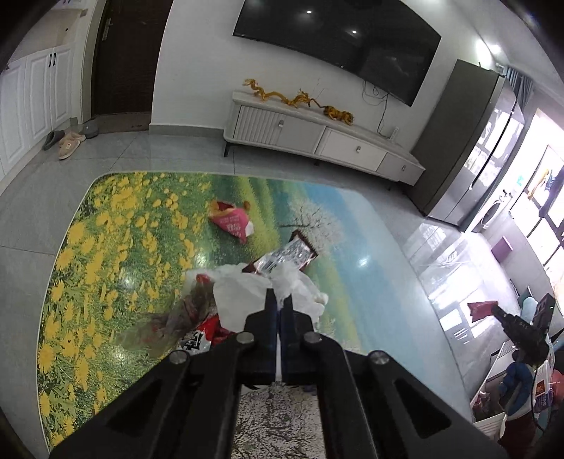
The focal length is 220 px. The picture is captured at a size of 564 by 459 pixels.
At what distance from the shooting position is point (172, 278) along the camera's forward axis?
21.9cm

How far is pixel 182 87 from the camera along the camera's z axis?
112.7 cm

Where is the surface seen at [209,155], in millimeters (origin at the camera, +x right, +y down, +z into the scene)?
(-457, -544, 1307)

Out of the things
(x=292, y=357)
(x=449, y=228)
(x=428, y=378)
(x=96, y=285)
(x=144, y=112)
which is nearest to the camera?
(x=292, y=357)

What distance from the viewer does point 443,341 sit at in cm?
26.0

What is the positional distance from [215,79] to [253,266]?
150.8cm

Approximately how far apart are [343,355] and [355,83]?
6.089 feet

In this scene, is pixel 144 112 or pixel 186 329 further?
pixel 144 112

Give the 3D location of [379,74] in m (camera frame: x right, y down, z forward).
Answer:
(0.787, -1.278, 1.195)

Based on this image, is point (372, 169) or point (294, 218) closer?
point (294, 218)

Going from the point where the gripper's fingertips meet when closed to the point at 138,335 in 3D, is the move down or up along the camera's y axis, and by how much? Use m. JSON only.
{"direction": "down", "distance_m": 0.061}

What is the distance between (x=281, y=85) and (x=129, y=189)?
1.433 meters

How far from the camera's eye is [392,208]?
1.613m

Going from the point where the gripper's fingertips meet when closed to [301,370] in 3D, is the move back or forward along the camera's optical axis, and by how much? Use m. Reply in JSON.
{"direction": "back", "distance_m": 0.064}

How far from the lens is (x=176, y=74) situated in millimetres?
1043

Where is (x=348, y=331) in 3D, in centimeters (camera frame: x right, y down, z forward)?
(8.5, 11.4, 23.8)

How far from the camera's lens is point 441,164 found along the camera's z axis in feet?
5.046

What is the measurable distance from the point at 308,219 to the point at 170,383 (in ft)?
1.078

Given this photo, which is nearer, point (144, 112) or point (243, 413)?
point (243, 413)

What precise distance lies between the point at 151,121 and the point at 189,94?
0.374 m

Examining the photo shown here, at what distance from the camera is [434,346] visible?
0.819 feet

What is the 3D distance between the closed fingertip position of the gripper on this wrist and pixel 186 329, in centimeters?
10.6

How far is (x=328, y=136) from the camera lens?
137.0 cm

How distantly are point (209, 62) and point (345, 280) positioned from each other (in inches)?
60.86

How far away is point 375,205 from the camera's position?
1534 millimetres

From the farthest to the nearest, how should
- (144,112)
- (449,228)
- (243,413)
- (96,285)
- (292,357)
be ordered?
1. (449,228)
2. (144,112)
3. (96,285)
4. (243,413)
5. (292,357)

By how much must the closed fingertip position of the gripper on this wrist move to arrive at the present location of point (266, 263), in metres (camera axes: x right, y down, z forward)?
(-0.013, -0.008, 0.095)
